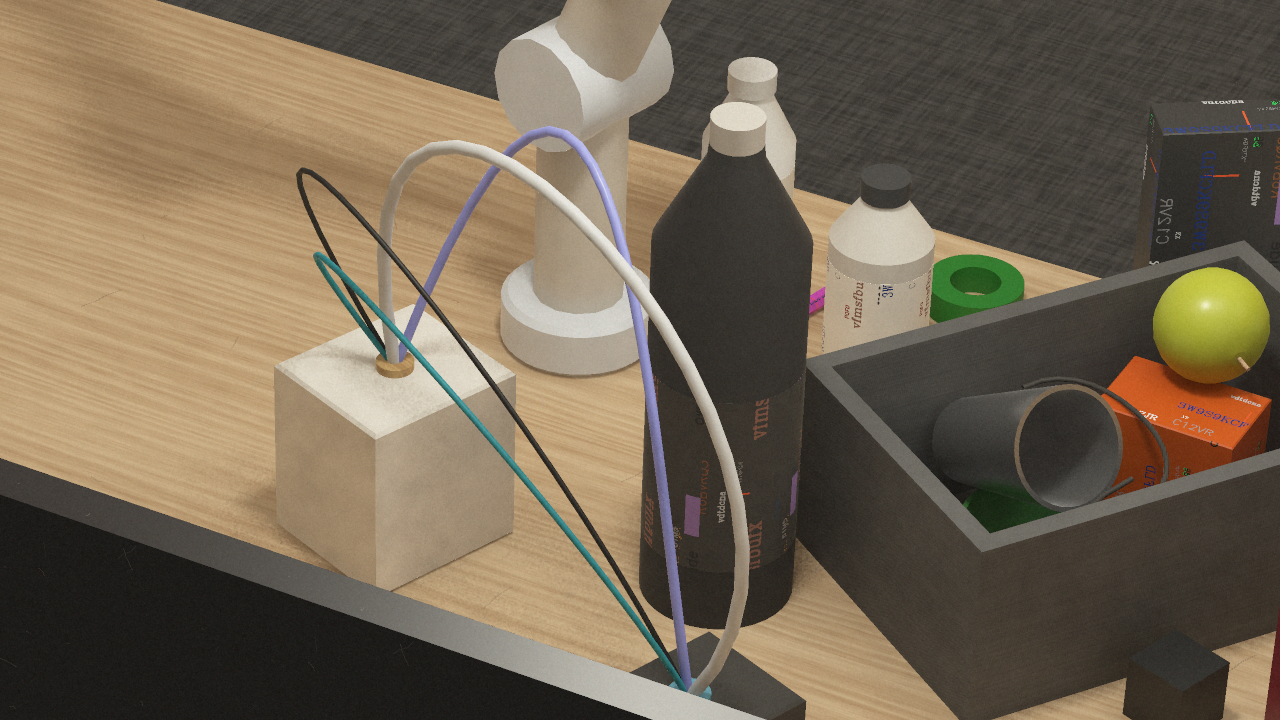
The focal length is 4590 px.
- the block at <1176, 681> depth from viewpoint (centimeters): 249
- the point at <429, 422> range from camera (centimeters): 256
- the bottle at <745, 367> / the cup at <1032, 445> distance (centimeters): 23
- farther target (the point at <1114, 33>, the bottle at <745, 367>): point at <1114, 33>
- sensor-to-cup at <1032, 445> distance (centimeters): 264
- line length the point at <1114, 33> to the block at <1176, 681> (centimeters): 213
